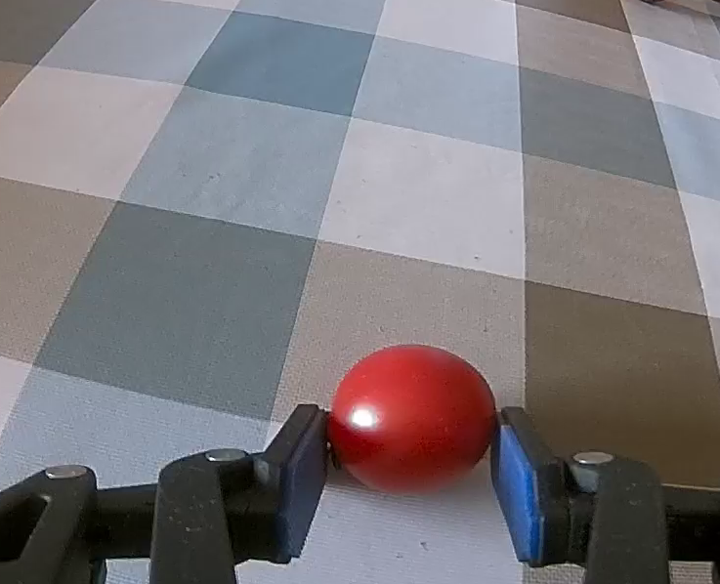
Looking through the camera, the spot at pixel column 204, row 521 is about 0.085 m away.
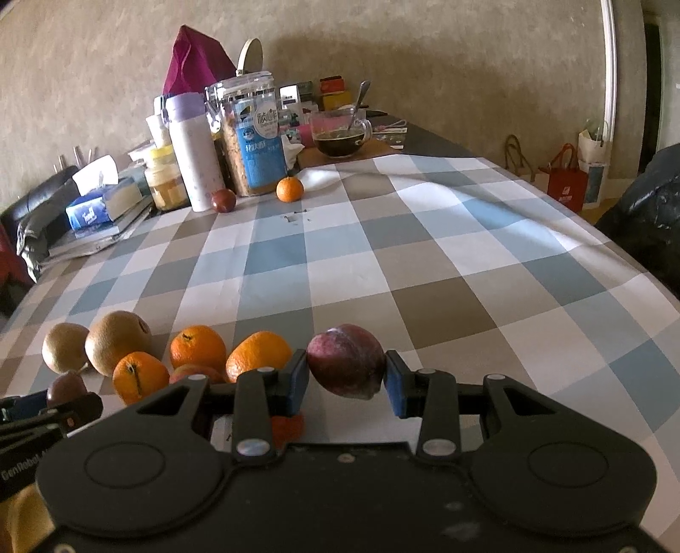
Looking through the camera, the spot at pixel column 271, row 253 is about 0.328 m away.
